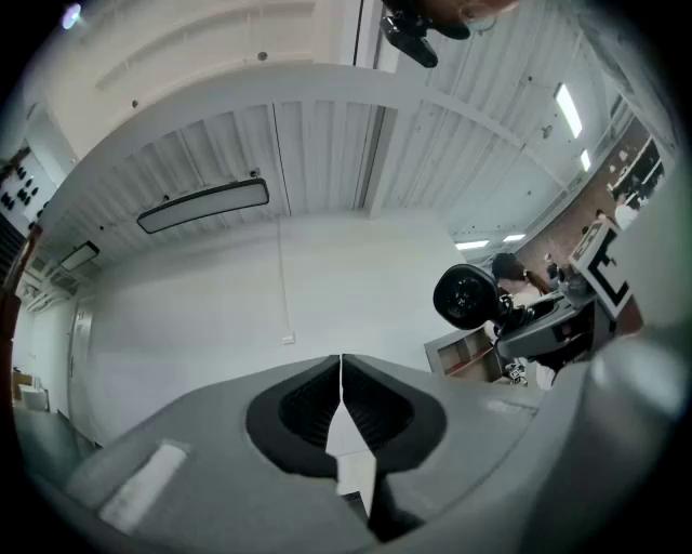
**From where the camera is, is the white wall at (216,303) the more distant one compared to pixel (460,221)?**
no

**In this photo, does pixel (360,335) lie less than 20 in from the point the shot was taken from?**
no

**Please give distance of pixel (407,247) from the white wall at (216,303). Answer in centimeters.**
186.8 cm

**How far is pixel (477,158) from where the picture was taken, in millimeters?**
1420 mm

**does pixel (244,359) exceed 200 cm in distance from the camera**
no

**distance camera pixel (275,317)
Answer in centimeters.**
116.8 cm

